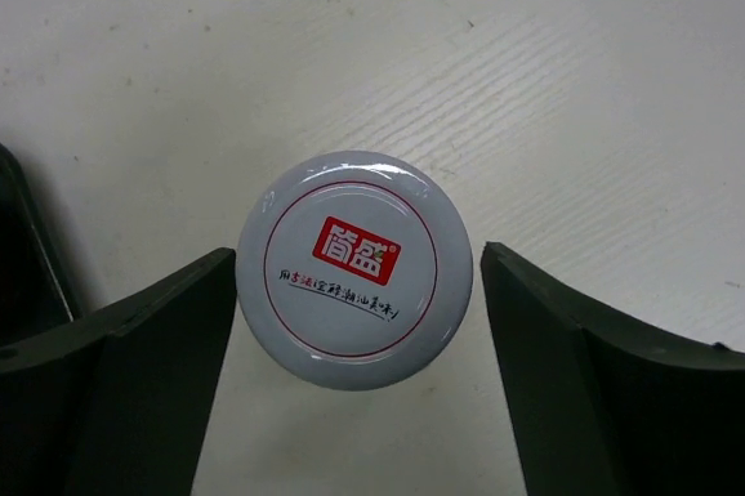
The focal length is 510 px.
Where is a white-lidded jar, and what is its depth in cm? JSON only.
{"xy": [355, 268], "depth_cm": 12.6}
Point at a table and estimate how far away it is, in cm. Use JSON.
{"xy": [606, 32], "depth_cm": 22.7}
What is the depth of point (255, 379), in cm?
21.9
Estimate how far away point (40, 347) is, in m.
0.08
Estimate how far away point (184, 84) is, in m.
0.24
